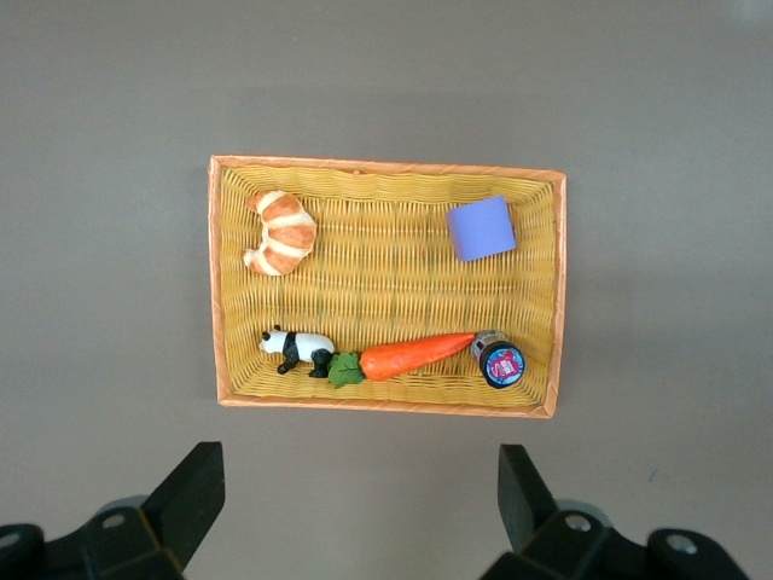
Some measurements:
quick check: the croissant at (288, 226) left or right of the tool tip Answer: left
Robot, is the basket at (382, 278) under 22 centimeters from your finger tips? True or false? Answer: false
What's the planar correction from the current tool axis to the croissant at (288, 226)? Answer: left: 10.6 centimeters and up: 10.7 centimeters
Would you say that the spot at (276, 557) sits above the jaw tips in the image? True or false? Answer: false
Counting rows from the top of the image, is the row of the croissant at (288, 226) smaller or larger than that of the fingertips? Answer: smaller
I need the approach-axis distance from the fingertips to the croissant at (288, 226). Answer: 37.8 centimeters
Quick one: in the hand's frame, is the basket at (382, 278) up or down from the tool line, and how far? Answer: up: 4.6 centimeters
